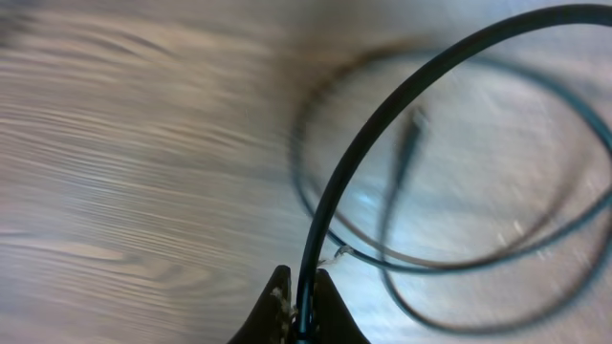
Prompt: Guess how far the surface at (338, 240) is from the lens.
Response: About 187 mm.

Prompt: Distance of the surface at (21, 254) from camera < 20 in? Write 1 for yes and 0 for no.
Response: 1

